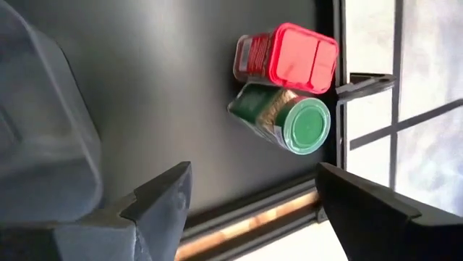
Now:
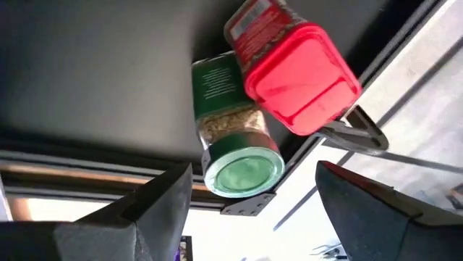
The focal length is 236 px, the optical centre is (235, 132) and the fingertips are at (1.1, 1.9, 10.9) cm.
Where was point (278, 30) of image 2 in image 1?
[267, 42]
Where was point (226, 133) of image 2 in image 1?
[278, 112]
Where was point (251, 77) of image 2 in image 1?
[271, 72]
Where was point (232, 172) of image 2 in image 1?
[299, 130]
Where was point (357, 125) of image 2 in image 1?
[363, 80]
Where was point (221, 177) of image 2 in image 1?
[295, 137]
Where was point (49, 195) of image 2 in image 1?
out of view
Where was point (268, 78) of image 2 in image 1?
[279, 66]
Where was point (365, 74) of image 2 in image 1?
[336, 32]
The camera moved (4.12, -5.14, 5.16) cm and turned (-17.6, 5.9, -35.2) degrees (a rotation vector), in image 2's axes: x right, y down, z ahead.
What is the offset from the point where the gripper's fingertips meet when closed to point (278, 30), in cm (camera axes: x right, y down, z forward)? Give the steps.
Match in image 1: (267, 42)
Lens distortion: small
With the camera's turn undone = (267, 42) rotated by (17.6, -5.9, 35.2) degrees = (323, -11)
Shift in x = 323 - 278 = 45 px
Pixels from centre = 323 - 235 = 88 px
Depth = (focal length * move right - pixels from centre * move ahead) / shift = (236 * 4.12 - 88 * 5.16) / 45 = (972.32 - 454.08) / 45 = 518.24 / 45 = 11.5 cm
Right of the camera = (x - centre x) * depth / focal length = (278 - 235) * 11.5 / 236 = 2.1 cm
Down from the camera = (y - centre y) * depth / focal length = (30 - 132) * 11.5 / 236 = -5.0 cm
Offset = (right, down, depth) - fingertips = (2.1, -5.0, 11.5) - (1.1, 1.9, 10.9) = (1.0, -6.9, 0.6) cm
Between the fingers? no
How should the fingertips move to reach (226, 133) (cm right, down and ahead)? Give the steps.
Match in image 1: (278, 112)
Lens distortion: small
With the camera's turn undone = (278, 112) rotated by (17.6, -5.9, 35.2) degrees = (282, 64)
Shift in y = 64 - 133 = -69 px
Pixels from centre = 64 - 132 = -68 px
Depth = (focal length * move down - pixels from centre * move ahead) / shift = (236 * (-5.14) - (-68) * 5.16) / (-69) = (-1213.04 - (-350.88)) / (-69) = -862.16 / (-69) = 12.5 cm
Right of the camera = (x - centre x) * depth / focal length = (226 - 235) * 12.5 / 236 = -0.5 cm
Down from the camera = (y - centre y) * depth / focal length = (133 - 132) * 12.5 / 236 = 0.1 cm
Offset = (right, down, depth) - fingertips = (-0.5, 0.1, 12.5) - (1.1, 1.9, 10.9) = (-1.6, -1.8, 1.6) cm
Between the fingers? no
